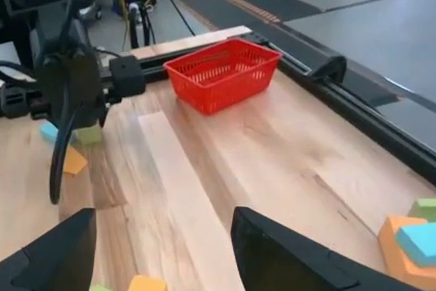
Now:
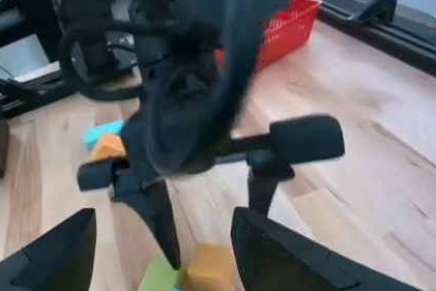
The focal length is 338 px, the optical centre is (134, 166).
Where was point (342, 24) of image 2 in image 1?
[299, 78]
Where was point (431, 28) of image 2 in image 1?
[382, 89]
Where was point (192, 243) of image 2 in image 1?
[132, 274]
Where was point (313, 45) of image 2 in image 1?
[273, 93]
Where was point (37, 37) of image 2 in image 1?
[14, 45]
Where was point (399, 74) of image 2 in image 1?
[342, 131]
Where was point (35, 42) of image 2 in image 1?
[11, 50]
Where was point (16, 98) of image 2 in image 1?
out of view
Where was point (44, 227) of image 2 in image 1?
out of view
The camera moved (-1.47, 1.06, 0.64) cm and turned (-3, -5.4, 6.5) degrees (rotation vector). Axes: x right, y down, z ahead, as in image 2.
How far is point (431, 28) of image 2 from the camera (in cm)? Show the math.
Same point in image 1: (382, 89)
Lens distortion: small
With the camera's turn undone = (382, 89) rotated by (3, 5.4, -6.5) degrees = (427, 31)
Parallax in x = 427 − 431 = -4 px, too small to triangulate
Depth ≈ 188.7 cm
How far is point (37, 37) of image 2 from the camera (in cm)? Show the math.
Same point in image 1: (14, 45)
Lens distortion: small
With the camera's turn undone = (14, 45) rotated by (3, 5.4, -6.5) degrees = (33, 41)
Parallax in x = 33 − 37 = -4 px, too small to triangulate
Depth ≈ 95.9 cm
